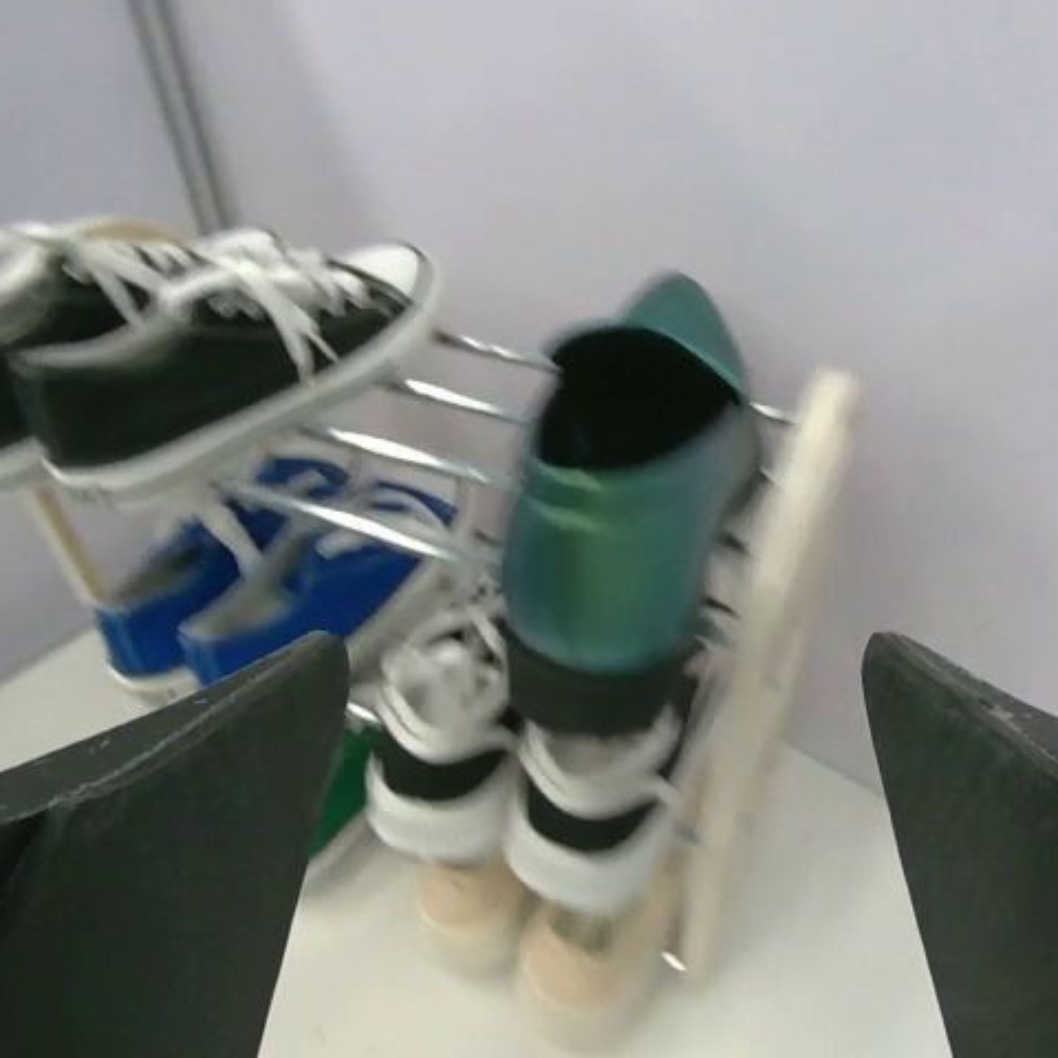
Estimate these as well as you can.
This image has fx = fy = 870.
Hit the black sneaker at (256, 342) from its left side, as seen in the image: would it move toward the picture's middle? yes
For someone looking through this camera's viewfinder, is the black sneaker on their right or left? left
